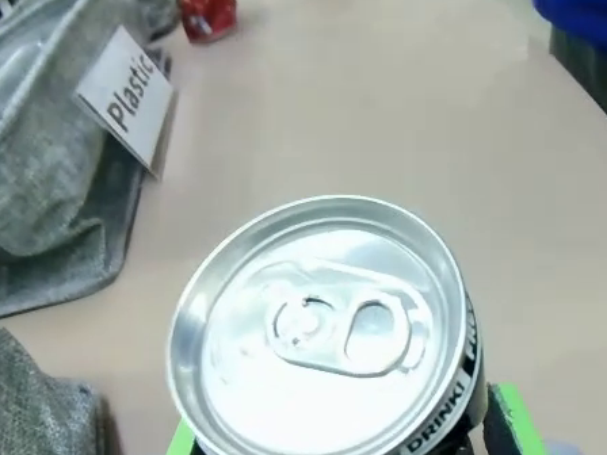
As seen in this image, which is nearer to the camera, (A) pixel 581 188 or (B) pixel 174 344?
(B) pixel 174 344

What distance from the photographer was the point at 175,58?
0.456 m

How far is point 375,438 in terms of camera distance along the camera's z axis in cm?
6.9

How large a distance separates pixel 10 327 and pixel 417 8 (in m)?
0.421

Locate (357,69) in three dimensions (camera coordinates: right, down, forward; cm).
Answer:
(4.0, -12.2, 36.5)

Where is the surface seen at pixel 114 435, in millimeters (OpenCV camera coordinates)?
(-93, 98, 211)

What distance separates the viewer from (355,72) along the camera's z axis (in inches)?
14.25

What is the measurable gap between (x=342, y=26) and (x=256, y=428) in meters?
0.408

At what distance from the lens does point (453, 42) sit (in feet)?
1.198

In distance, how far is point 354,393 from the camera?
74 millimetres

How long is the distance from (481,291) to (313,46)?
0.274 m

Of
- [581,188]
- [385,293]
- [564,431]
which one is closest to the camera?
[385,293]

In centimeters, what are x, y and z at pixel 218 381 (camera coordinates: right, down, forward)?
(-1.5, 2.7, 8.3)

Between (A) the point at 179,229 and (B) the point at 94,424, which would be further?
(A) the point at 179,229

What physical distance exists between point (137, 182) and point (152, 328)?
0.119m

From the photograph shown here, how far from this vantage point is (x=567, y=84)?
0.303 metres

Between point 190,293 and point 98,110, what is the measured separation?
0.240 metres

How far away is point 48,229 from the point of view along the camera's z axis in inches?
9.64

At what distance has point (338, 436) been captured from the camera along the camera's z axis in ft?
0.232

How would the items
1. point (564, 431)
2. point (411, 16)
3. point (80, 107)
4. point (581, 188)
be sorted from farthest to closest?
point (411, 16), point (80, 107), point (581, 188), point (564, 431)

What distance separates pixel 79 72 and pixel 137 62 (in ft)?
0.274

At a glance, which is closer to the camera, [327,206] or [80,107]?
[327,206]

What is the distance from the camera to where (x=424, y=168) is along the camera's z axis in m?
0.278
